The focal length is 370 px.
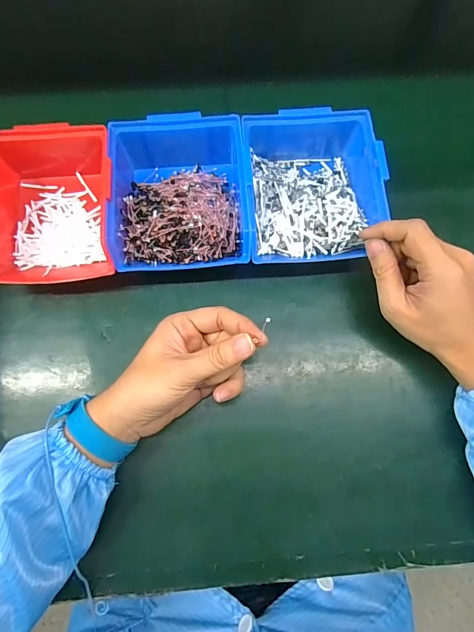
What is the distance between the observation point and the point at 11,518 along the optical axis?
0.253 metres

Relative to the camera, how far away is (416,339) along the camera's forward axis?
1.027ft

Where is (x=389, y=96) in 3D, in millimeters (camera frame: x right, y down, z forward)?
(195, -280, 468)

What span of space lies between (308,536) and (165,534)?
0.124m

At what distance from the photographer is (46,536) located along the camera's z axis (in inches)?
10.88

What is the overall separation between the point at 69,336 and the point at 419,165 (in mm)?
419

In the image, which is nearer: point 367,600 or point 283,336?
point 283,336

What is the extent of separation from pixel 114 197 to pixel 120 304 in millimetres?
101

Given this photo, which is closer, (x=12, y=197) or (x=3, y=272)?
(x=3, y=272)

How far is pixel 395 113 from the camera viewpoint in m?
0.456

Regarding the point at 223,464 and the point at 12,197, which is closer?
the point at 223,464

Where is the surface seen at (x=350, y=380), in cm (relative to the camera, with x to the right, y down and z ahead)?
(10.8, 6.1, 34.9)

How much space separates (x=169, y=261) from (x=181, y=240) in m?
0.023

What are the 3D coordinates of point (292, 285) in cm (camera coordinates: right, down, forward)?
(5.6, -3.1, 37.0)

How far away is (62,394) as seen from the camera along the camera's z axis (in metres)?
0.342

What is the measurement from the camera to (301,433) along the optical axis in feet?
1.111

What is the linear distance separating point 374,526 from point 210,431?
0.165 m

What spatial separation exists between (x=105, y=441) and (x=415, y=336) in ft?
0.890

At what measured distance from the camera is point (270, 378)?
34.9 cm

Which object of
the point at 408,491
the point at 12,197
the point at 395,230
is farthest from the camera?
the point at 12,197

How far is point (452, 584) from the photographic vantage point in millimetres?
936

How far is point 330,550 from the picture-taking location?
0.318 metres

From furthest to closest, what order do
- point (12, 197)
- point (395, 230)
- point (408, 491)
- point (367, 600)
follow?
point (367, 600), point (12, 197), point (408, 491), point (395, 230)
